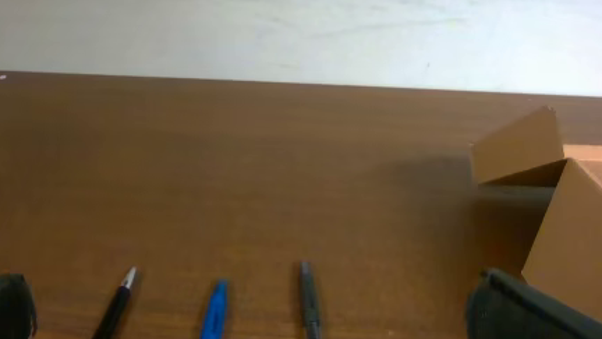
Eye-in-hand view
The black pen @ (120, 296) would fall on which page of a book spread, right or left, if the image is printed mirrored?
Right
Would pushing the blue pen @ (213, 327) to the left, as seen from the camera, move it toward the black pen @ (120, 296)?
Yes
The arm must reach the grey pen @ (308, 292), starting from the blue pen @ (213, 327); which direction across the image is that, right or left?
Right
